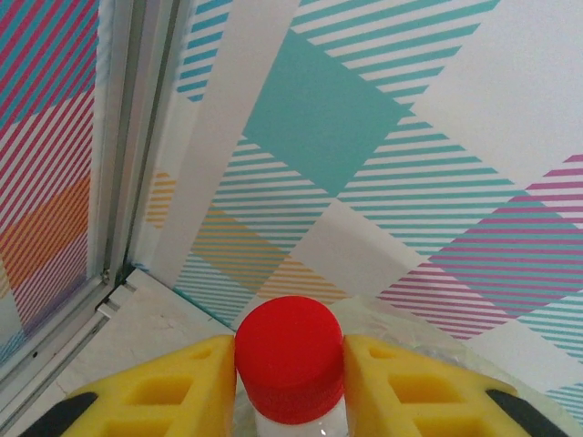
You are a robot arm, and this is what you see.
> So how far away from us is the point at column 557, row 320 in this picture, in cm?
26.9 centimeters.
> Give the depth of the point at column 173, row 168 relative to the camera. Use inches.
12.7 inches.
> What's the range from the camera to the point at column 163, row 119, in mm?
287 millimeters.
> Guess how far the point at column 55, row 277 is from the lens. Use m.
0.363 meters.
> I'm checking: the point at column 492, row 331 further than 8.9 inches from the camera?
Yes.
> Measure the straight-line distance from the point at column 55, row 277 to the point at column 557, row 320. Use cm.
45.3 centimeters.
